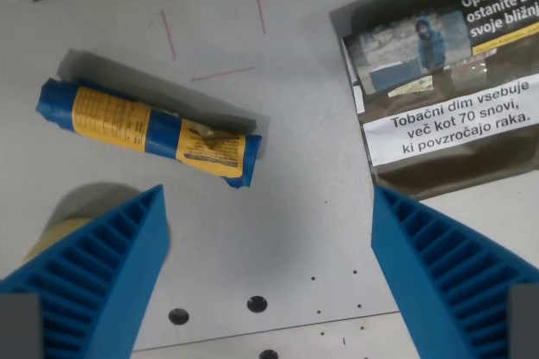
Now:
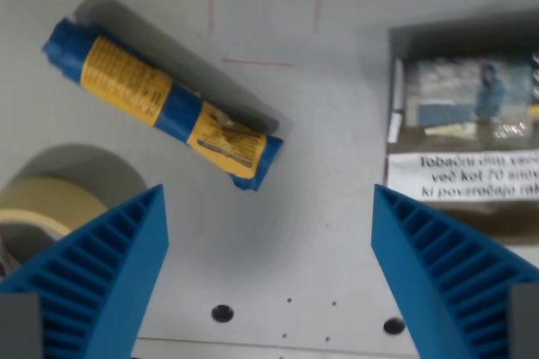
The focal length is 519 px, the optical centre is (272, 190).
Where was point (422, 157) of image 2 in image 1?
[393, 118]
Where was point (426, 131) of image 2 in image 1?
[389, 94]
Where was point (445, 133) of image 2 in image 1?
[406, 92]
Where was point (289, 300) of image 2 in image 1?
[313, 278]
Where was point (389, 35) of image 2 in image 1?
[330, 19]
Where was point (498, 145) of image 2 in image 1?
[461, 89]
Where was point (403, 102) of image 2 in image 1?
[356, 74]
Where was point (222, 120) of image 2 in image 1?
[203, 132]
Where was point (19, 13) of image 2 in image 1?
[13, 86]
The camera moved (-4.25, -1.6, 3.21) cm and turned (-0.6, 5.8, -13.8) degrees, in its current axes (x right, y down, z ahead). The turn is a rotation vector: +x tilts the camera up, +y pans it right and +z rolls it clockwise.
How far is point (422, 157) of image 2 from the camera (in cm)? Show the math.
Same point in image 1: (393, 118)
Lens distortion: small
Without the rotation = (393, 118) rotated by (0.6, -5.8, 13.8) degrees = (353, 138)
Shift in x = 353 − 422 = -69 px
Pixels from centre = 353 − 272 = 81 px
Depth = (focal length × move right − pixels from centre × move ahead) / shift = (519 × (-4.25) − 81 × 3.21) / (-69) = (-2205.75 − 260.01) / (-69) = -2465.76 / (-69) = 35.7 cm
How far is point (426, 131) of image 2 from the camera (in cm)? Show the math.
Same point in image 1: (389, 94)
Lens distortion: small
Without the rotation = (389, 94) rotated by (0.6, -5.8, 13.8) degrees = (355, 114)
Shift in x = 355 − 426 = -71 px
Pixels from centre = 355 − 272 = 83 px
Depth = (focal length × move right − pixels from centre × move ahead) / shift = (519 × (-4.25) − 83 × 3.21) / (-71) = (-2205.75 − 266.43) / (-71) = -2472.18 / (-71) = 34.8 cm
